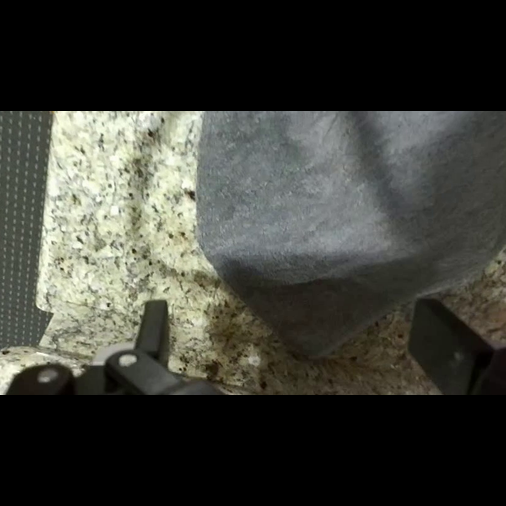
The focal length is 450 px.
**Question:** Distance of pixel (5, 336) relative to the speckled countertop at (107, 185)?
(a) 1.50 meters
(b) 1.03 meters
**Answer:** a

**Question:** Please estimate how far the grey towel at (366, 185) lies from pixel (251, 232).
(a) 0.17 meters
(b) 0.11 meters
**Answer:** b

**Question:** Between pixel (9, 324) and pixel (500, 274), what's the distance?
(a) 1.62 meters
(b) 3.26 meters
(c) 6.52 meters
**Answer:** a

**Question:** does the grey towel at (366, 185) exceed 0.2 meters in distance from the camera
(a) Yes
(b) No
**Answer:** a

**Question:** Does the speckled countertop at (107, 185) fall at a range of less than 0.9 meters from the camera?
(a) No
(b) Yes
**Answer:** b

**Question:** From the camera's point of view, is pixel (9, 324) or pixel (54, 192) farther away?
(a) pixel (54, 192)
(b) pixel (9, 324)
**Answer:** b

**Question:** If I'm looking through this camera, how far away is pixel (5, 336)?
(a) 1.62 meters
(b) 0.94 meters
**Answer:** a

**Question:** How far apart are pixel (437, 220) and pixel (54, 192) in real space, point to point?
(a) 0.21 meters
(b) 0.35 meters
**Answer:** b

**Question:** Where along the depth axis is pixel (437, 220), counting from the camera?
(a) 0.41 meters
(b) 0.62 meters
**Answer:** a

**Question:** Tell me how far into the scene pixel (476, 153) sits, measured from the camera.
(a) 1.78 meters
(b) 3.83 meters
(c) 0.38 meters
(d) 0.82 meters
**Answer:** c

